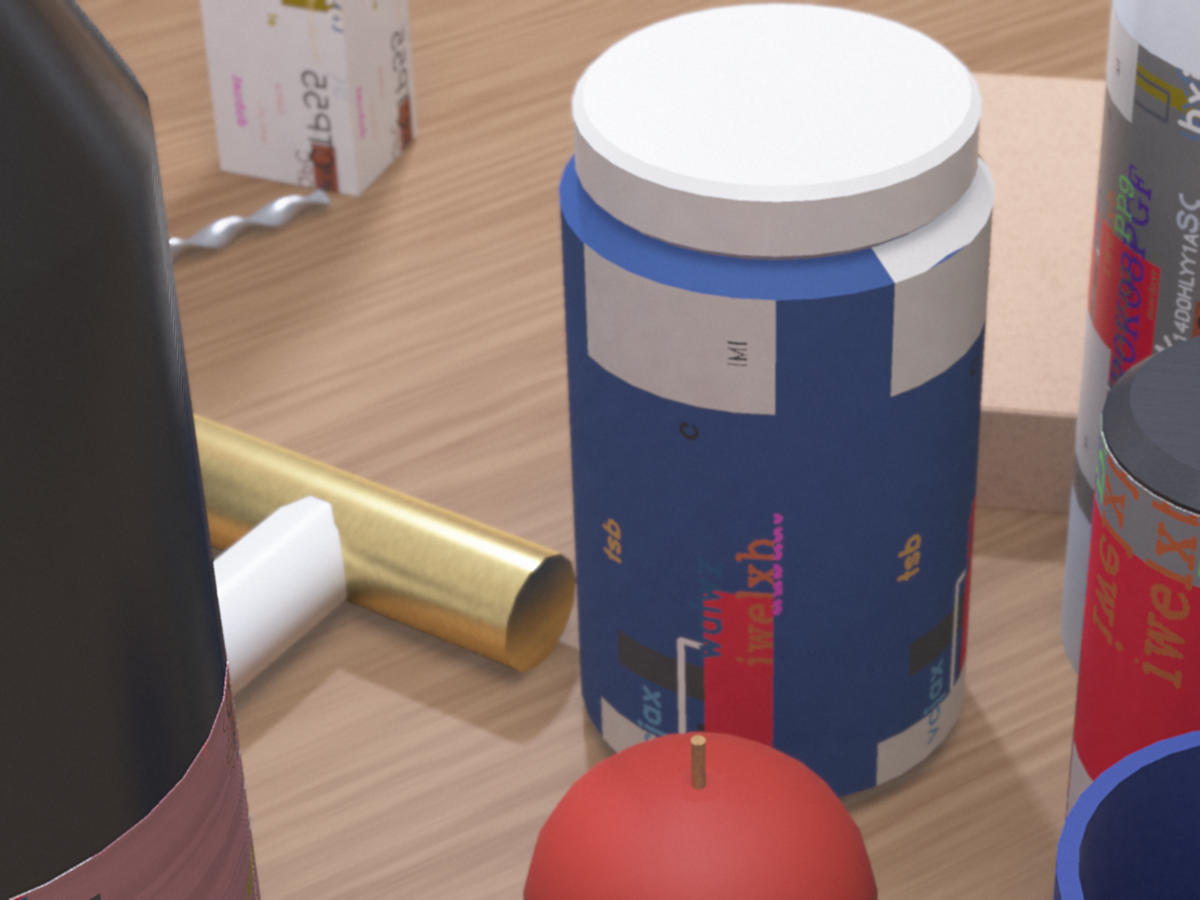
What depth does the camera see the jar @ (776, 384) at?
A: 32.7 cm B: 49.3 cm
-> B: 49.3 cm
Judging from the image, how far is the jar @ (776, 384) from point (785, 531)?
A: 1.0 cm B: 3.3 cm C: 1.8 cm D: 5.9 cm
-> B: 3.3 cm
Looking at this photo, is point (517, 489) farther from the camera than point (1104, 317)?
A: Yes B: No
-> A: Yes
